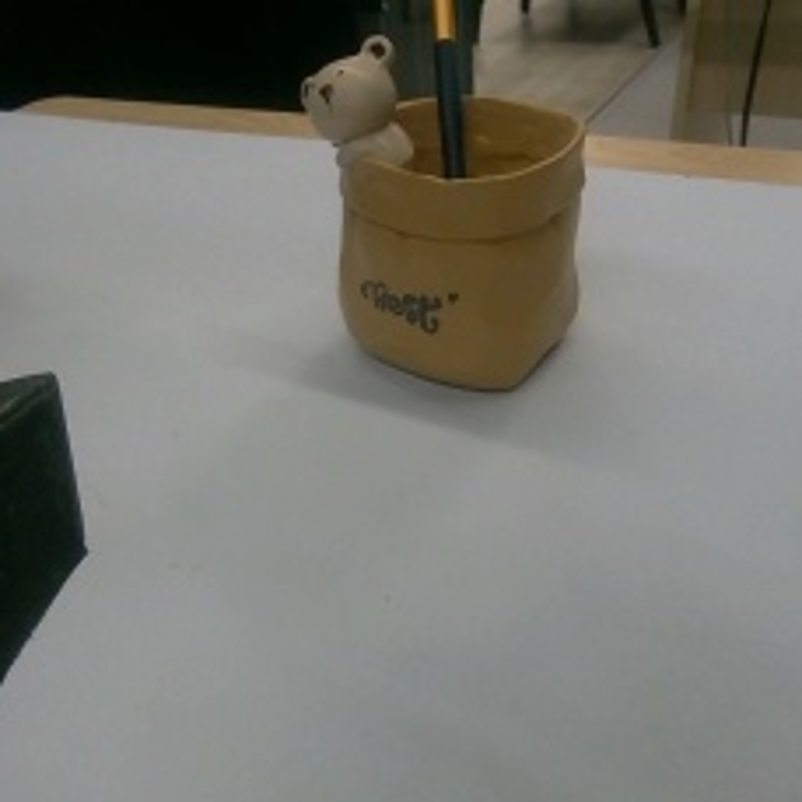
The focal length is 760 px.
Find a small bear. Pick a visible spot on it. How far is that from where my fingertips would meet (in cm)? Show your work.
Where the fingertips would meet: at (454, 464), depth ~ 11.2 cm
Small bear: at (355, 96), depth ~ 22.1 cm
Ahead = object depth - fingertip depth = 22.1 - 11.2 = 10.9 cm
Right of the fingertips ~ -2.0 cm
Down from the fingertips ~ -10.1 cm
Total distance = sqrt(ahead**2 + right**2 + down**2) = sqrt(10.9**2 + (-2.0)**2 + (-10.1)**2) = 15.0 cm
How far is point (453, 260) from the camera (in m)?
0.229
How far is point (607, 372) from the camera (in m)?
0.263
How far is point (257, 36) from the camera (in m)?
1.428
